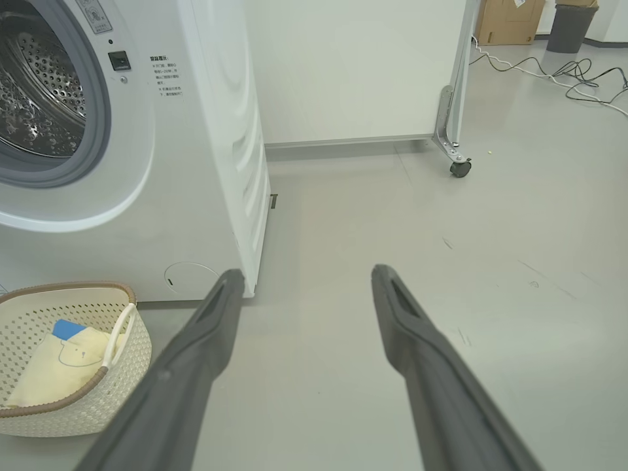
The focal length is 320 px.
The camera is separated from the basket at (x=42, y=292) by 54.9cm.
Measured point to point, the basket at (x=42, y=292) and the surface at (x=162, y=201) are 29.2cm apart.
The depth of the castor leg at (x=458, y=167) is 99.6cm.
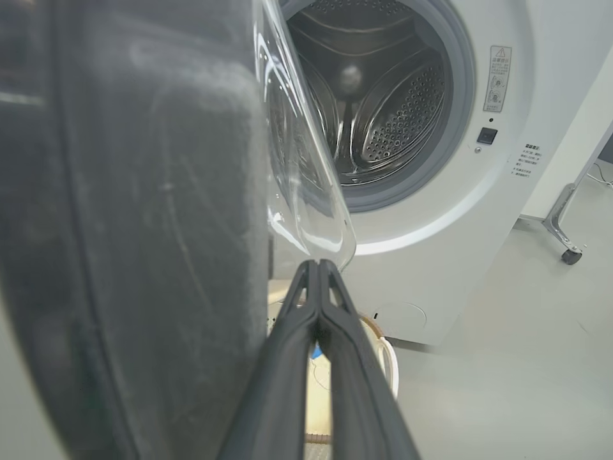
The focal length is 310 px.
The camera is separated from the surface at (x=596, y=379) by 66.3cm.
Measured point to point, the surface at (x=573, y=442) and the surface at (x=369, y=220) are 55.3cm apart.
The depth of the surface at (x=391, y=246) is 53.2cm.
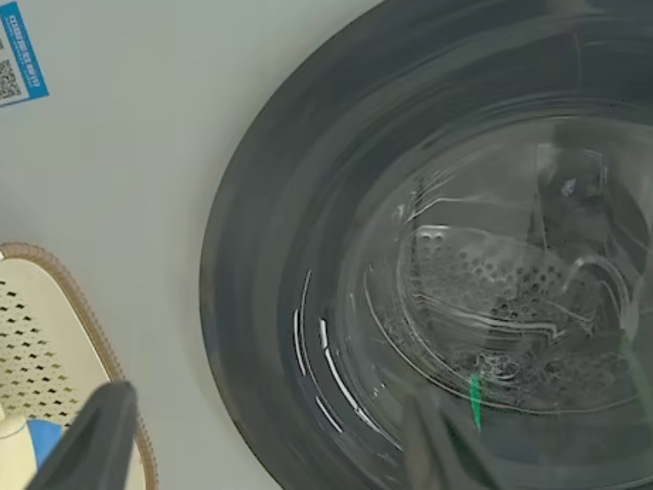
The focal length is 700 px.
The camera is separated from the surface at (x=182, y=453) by 62.4cm.
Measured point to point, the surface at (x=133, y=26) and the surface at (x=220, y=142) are 9.3cm apart.
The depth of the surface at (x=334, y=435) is 53.7cm.
